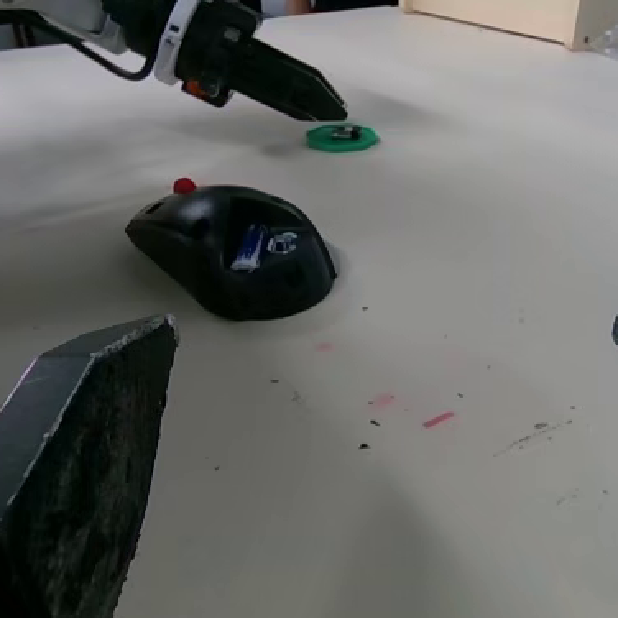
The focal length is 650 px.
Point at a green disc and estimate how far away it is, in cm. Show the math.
Position in the image: (337, 138)
Opposite edges: (308, 138), (378, 138)
Span in the image = 378 − 308 = 70 px
Actual span ≈ 4.7 cm
Distance = focal length × actual span / span in the image = 650 × 4.7 / 70 = 43.6 cm
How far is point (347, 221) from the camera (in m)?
0.333
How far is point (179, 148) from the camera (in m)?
0.430
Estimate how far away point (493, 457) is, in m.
0.191
